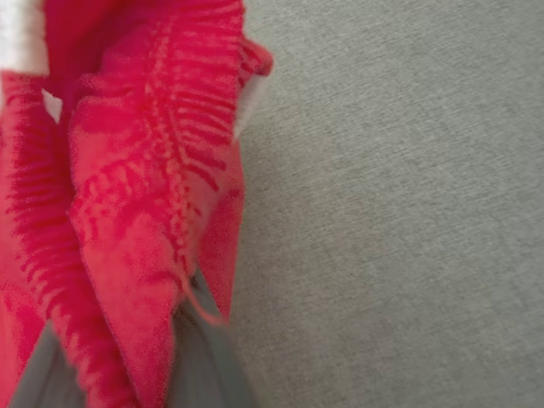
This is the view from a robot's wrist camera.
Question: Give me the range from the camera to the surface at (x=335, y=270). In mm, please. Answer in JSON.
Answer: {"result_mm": 163}

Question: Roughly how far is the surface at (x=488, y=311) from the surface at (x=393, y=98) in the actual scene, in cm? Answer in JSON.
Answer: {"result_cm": 8.5}

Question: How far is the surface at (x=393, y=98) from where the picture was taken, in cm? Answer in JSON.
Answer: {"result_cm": 19.5}

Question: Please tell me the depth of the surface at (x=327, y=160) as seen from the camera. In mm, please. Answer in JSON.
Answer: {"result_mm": 184}

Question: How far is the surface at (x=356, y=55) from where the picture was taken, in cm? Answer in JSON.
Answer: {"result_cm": 20.9}

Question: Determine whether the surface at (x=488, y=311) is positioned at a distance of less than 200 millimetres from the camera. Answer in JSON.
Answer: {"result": true}

